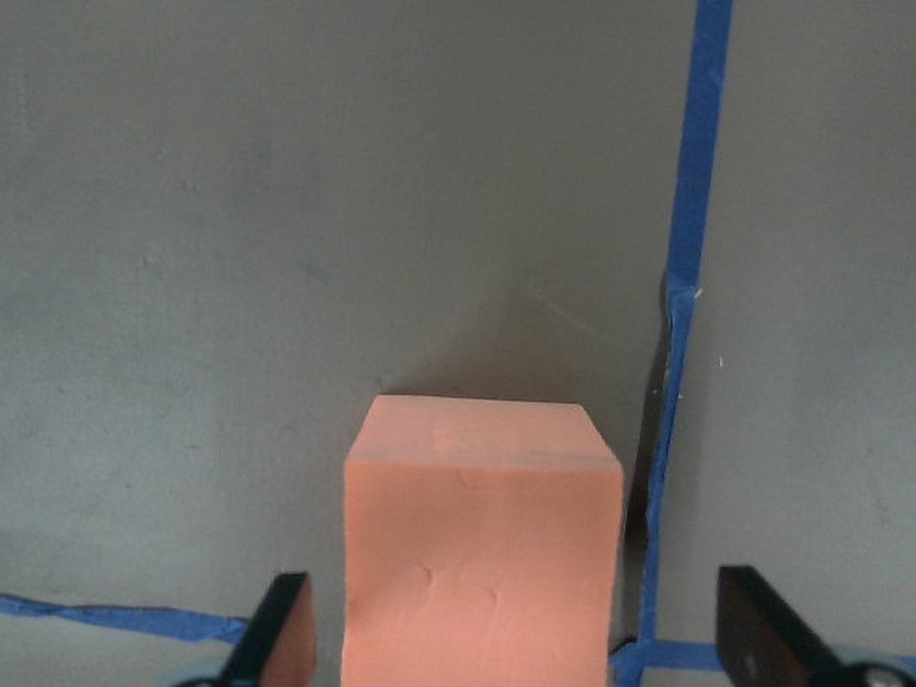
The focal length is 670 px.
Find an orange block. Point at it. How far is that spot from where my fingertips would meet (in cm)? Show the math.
Where the fingertips would meet: pixel (510, 585), depth: about 16.0 cm
Orange block: pixel (484, 507), depth: about 14.3 cm
Forward = object depth - fingertip depth = 14.3 - 16.0 = -1.7 cm
Right of the fingertips: about -0.7 cm
Down from the fingertips: about -2.3 cm
Distance = sqrt(forward^2 + right^2 + down^2) = sqrt((-1.7)^2 + (-0.7)^2 + (-2.3)^2) = 2.9 cm
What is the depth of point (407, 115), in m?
0.19
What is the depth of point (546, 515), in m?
0.14
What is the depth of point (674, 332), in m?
0.20
